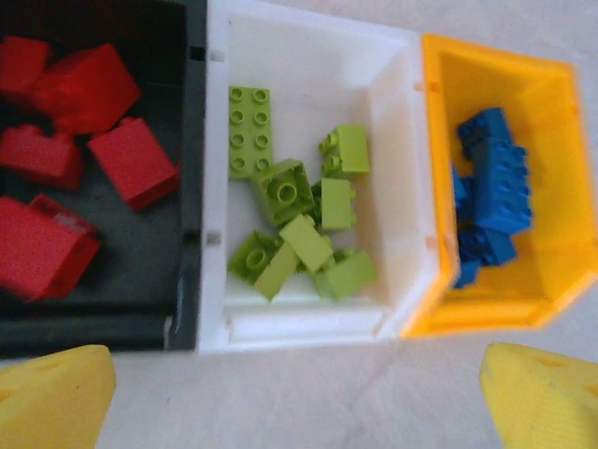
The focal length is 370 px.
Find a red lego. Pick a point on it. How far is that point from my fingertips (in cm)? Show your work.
Where the fingertips would meet: at (296, 364), depth ≈ 9.3 cm
Red lego: at (134, 159), depth ≈ 20.1 cm
Ahead = object depth − fingertip depth = 20.1 − 9.3 = 10.8 cm
Right of the fingertips ≈ -8.9 cm
Down from the fingertips ≈ -7.2 cm
Distance = √(ahead² + right² + down²) = √(10.8² + (-8.9)² + (-7.2)²) = 15.7 cm
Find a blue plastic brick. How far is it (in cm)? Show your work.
Pixel: (501, 194)
Edge pixels: (503, 142), (503, 232)
Apparent span = 232 − 142 = 90 px
Physical span ≈ 6.5 cm
Distance from the camera = focal length × physical span ÷ apparent span = 370 × 6.5 ÷ 90 = 26.7 cm
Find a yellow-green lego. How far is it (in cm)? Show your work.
Pixel: (249, 125)
Edge pixels: (250, 88), (250, 175)
Apparent span = 175 − 88 = 87 px
Physical span ≈ 6.1 cm
Distance from the camera = focal length × physical span ÷ apparent span = 370 × 6.1 ÷ 87 = 25.9 cm
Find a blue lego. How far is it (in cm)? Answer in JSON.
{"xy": [489, 123], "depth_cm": 27.4}
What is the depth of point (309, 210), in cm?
23.8
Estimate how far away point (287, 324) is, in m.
0.20
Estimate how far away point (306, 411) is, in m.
0.24
